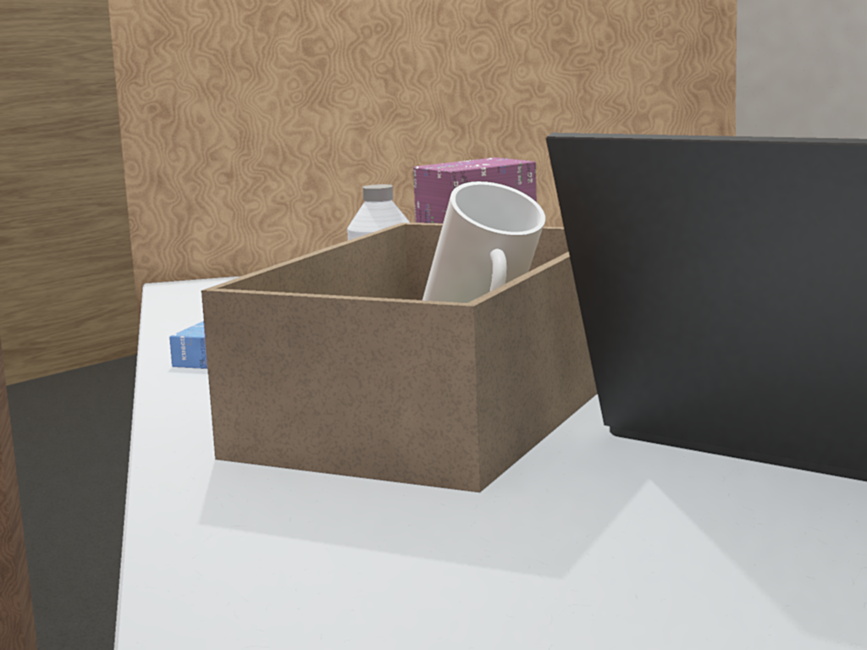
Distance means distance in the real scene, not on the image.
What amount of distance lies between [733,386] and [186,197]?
893 mm

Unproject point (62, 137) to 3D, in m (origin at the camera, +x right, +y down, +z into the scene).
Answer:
(-1.338, -0.676, 4.692)

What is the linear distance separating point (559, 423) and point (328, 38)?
0.76 m

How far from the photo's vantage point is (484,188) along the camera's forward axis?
1004 mm

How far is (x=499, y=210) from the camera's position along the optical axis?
1015 millimetres

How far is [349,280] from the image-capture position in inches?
41.14

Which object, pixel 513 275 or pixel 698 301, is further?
pixel 513 275

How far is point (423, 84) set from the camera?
62.29 inches

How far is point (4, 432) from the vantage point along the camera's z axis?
231.1 cm

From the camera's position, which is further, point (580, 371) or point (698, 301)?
point (580, 371)

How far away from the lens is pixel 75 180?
475.4cm

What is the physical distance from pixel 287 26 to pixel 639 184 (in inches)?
33.17

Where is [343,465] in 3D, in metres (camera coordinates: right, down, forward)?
(-0.059, 0.092, 0.856)

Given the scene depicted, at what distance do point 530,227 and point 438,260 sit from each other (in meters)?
0.08

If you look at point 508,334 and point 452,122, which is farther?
point 452,122

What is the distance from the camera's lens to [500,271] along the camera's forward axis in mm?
937

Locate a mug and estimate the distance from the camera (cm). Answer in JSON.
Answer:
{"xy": [480, 248], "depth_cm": 95.6}

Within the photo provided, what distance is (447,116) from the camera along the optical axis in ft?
5.24
